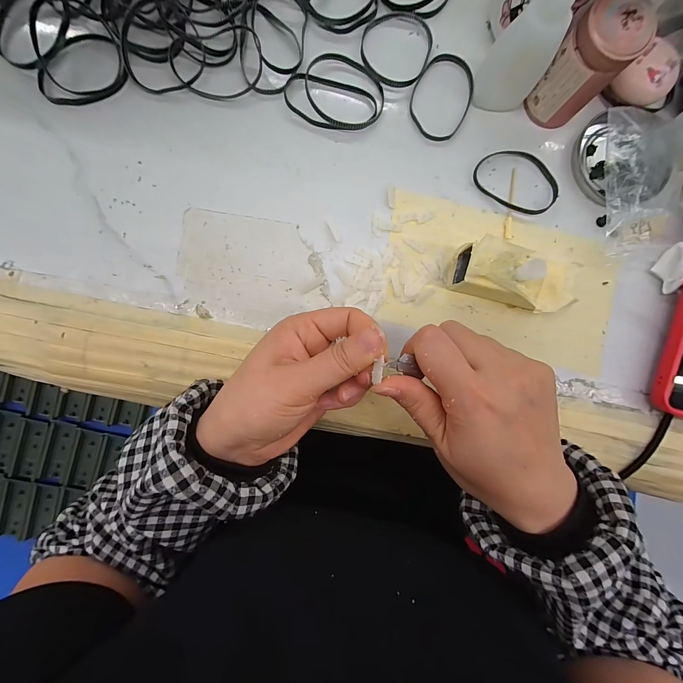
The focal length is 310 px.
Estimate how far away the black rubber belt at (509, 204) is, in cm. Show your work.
Endpoints: (473, 182), (557, 182)
Actual size ≈ 6.9 cm
Apparent size = 557 - 473 = 84 px
Distance = focal length × actual size / apparent size = 310 × 6.9 / 84 = 25.5 cm
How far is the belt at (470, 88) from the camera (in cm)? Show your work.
Endpoints: (441, 53), (441, 142)
Actual size ≈ 7.2 cm
Apparent size = 142 - 53 = 89 px
Distance = focal length × actual size / apparent size = 310 × 7.2 / 89 = 25.1 cm
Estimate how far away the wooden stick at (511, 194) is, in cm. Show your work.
Endpoints: (512, 169), (507, 239)
Actual size ≈ 5.8 cm
Apparent size = √((512 - 507)² + (239 - 169)²) = 70 px
Distance = focal length × actual size / apparent size = 310 × 5.8 / 70 = 25.7 cm
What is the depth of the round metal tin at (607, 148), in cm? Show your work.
Endpoints: (571, 156), (674, 156)
Actual size ≈ 8.2 cm
Apparent size = 674 - 571 = 103 px
Distance = focal length × actual size / apparent size = 310 × 8.2 / 103 = 24.7 cm
